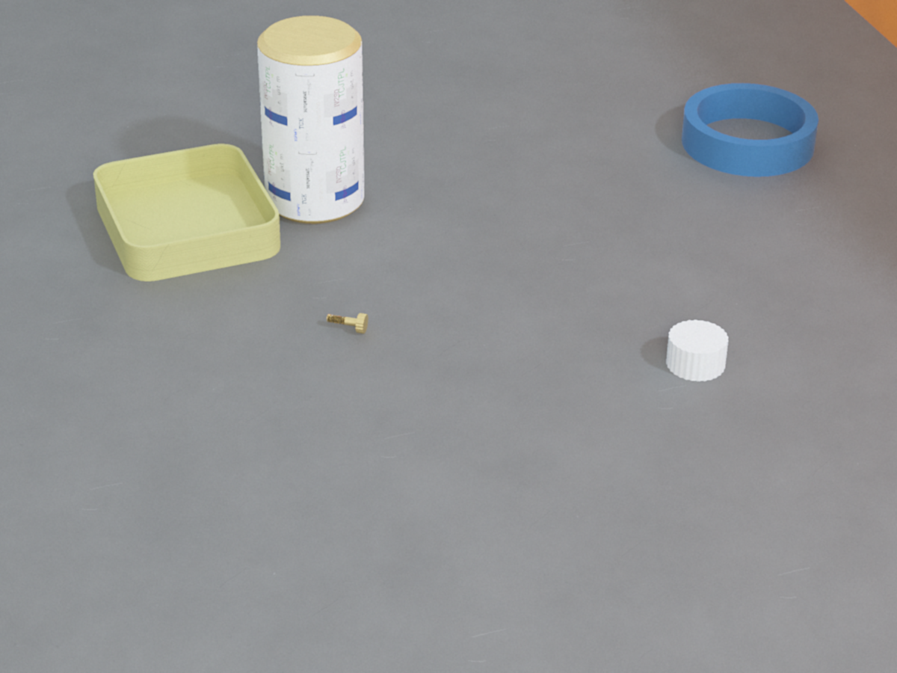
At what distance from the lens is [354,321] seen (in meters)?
1.125

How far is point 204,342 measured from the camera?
111.8 cm

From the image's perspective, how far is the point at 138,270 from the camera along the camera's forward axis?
116.9 cm

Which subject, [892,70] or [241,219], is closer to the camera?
[241,219]

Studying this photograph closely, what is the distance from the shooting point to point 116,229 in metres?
1.180

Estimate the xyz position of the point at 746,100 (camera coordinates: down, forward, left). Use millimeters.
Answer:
(-170, 1351, -215)

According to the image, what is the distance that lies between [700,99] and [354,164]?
0.889 feet

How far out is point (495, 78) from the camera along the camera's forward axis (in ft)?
4.613

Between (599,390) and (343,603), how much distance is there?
0.229 meters

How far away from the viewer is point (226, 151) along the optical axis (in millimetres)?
1268

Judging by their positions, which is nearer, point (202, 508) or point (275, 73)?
point (202, 508)

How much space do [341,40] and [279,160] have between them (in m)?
0.088

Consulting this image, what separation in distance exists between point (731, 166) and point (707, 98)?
7.2 cm

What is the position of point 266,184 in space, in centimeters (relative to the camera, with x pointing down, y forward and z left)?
(-10.0, 123.4, 12.0)

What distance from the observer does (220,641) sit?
35.84 inches

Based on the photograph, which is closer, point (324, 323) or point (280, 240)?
point (324, 323)

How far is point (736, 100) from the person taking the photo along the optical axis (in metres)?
1.350
